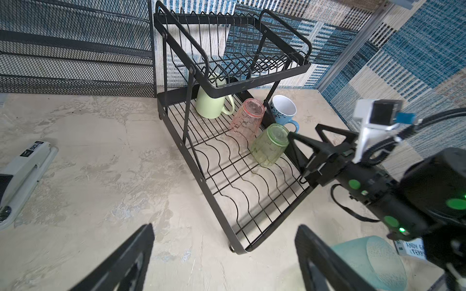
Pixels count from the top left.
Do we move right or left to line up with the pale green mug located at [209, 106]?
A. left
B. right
A.
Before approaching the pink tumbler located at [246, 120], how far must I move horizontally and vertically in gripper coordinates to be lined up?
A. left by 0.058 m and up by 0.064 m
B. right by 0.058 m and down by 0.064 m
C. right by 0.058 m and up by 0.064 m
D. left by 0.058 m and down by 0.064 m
B.
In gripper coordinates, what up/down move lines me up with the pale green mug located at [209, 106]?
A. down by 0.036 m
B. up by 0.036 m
A.
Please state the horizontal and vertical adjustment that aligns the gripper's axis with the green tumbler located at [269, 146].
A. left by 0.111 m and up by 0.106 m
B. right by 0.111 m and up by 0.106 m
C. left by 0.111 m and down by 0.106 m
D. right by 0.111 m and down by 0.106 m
D.
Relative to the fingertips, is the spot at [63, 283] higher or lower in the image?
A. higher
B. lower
B.
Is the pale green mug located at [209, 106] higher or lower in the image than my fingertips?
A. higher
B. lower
A.
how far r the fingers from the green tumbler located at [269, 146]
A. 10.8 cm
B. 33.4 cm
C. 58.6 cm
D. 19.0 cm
B.
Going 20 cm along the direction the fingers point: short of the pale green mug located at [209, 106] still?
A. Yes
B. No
A.
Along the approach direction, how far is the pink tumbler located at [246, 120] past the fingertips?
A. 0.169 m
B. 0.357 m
B.
